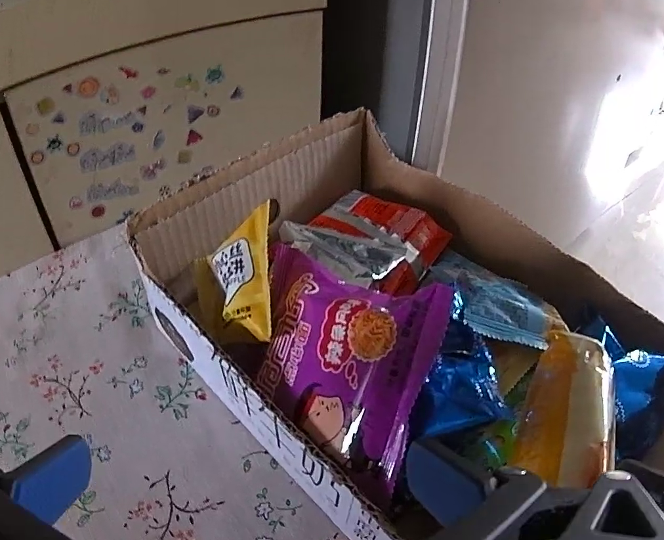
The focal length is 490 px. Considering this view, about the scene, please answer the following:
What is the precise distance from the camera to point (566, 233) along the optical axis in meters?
0.80

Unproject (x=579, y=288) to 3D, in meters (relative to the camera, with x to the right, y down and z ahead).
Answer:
(0.157, 0.008, 0.281)

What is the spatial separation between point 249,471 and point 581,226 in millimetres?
805

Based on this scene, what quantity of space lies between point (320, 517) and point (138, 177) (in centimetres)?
29.8

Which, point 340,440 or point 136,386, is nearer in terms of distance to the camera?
point 340,440

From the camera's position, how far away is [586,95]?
1.768ft

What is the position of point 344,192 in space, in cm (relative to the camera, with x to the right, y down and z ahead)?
(1.0, -5.9, 37.2)

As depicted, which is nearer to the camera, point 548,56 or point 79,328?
point 79,328

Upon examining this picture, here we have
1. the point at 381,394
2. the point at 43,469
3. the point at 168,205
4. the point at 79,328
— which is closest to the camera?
the point at 43,469

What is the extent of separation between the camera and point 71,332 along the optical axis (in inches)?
11.94

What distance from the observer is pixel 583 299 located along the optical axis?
0.920ft

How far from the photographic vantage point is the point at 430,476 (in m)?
0.12

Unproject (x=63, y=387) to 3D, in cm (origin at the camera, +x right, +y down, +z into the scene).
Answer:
(-16.9, 7.3, 27.0)

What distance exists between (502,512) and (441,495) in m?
0.04

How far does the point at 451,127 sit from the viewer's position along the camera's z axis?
0.43m

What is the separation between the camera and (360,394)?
18.8cm

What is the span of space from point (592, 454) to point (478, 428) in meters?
0.05

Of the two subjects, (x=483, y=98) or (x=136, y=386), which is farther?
(x=483, y=98)

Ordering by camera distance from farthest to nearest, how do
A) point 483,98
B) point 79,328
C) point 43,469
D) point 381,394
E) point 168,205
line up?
point 483,98 > point 79,328 > point 168,205 > point 381,394 > point 43,469

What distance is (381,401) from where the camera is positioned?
18.4cm

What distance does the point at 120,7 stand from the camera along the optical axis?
11.23 inches

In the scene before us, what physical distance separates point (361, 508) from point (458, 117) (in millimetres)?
357

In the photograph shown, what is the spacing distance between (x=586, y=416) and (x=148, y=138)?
35.3 cm
